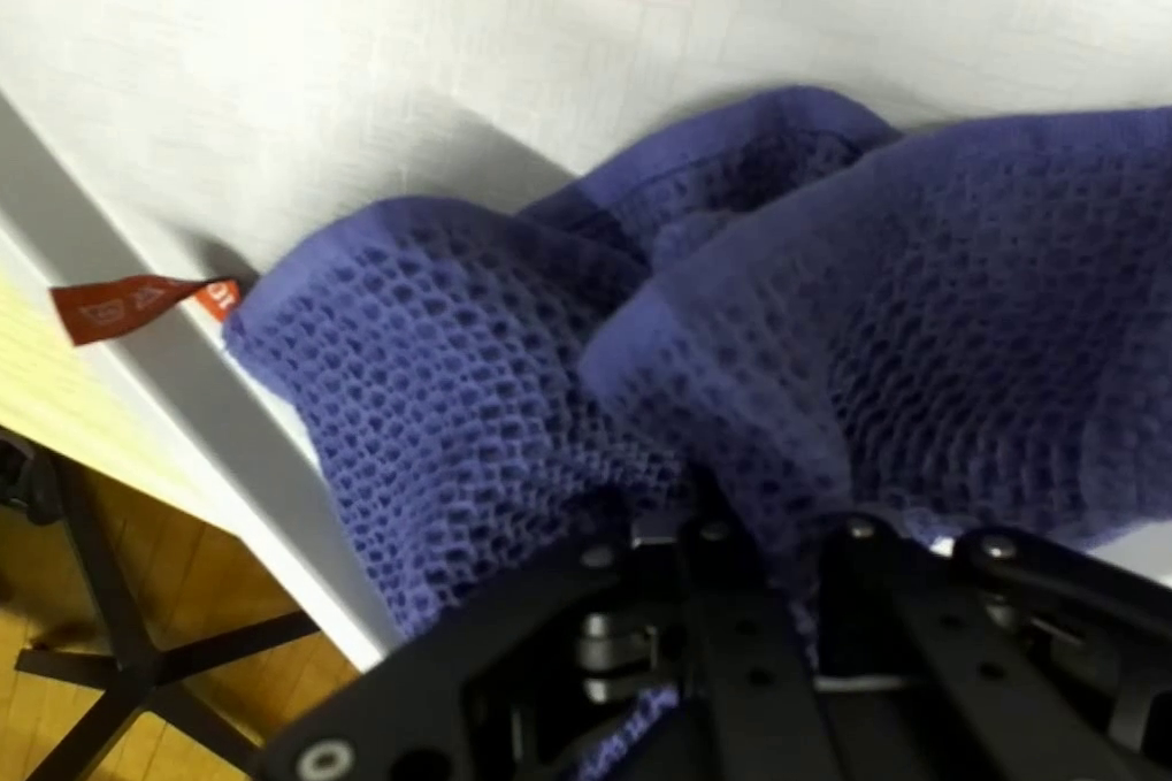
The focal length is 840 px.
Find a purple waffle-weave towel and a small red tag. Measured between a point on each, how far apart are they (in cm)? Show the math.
Purple waffle-weave towel: at (955, 326), depth ~ 15.0 cm
Small red tag: at (106, 308), depth ~ 16.7 cm
Difference in the image plane ~ 16.1 cm
Depth difference = 16.7 - 15.0 = 1.7 cm
Straight-line distance = sqrt(difference in the image plane**2 + depth difference**2) = sqrt(16.1**2 + 1.7**2) = 16.2 cm
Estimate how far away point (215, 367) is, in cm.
20.3
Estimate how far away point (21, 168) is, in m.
0.184
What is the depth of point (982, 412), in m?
0.151
